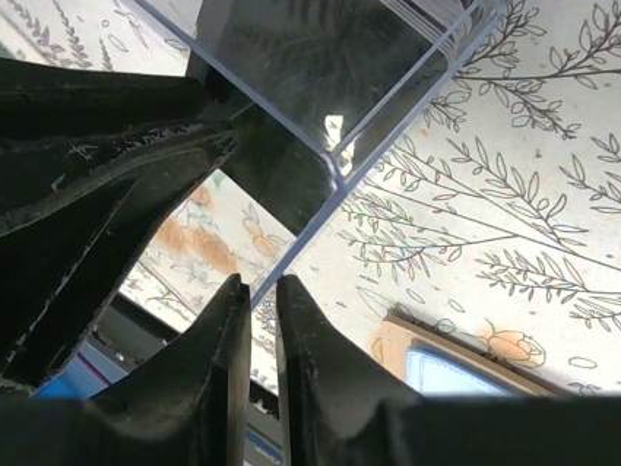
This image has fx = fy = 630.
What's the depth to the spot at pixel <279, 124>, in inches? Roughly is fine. 6
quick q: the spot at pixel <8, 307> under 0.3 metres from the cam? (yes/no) Yes
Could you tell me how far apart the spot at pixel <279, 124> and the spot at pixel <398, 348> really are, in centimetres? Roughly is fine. 12
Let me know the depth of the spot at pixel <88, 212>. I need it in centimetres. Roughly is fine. 13
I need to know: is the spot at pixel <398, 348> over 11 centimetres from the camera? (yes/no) Yes
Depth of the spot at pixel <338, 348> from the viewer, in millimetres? 97
